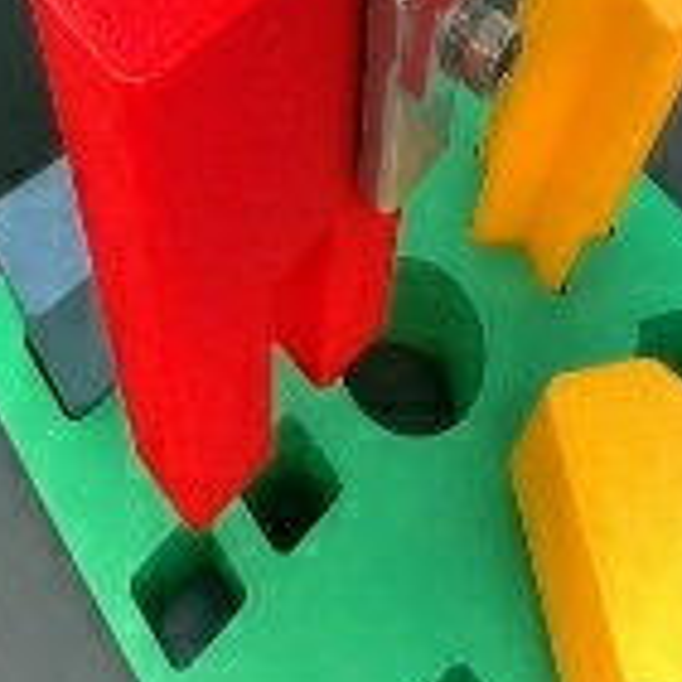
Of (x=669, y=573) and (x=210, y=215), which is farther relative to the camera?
(x=669, y=573)

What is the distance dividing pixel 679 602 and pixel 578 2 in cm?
11.8

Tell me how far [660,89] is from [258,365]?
12.8 cm

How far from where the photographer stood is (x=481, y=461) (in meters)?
0.252

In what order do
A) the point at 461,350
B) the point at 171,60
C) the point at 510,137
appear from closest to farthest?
1. the point at 171,60
2. the point at 510,137
3. the point at 461,350

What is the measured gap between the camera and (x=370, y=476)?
24.7cm

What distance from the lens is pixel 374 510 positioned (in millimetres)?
243

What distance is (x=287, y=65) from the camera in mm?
115

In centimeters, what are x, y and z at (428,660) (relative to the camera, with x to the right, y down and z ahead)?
(2.5, 7.0, 22.9)

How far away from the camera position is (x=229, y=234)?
12.8 centimetres

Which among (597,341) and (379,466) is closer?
(379,466)

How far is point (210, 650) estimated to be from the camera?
22.5cm

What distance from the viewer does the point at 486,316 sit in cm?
27.1

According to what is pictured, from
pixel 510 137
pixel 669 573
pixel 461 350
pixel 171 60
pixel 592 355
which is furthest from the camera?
pixel 461 350

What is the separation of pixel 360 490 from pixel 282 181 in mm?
129

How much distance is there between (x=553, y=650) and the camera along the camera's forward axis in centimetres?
23.3

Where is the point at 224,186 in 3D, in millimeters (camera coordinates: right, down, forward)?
(-19, -19, 120)

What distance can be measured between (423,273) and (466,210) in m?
0.025

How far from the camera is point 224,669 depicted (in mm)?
223

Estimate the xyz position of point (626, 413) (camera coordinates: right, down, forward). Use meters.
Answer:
(0.076, 0.014, 0.206)

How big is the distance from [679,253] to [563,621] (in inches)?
5.11

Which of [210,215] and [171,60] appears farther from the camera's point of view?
[210,215]

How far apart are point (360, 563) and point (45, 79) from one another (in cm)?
21.0
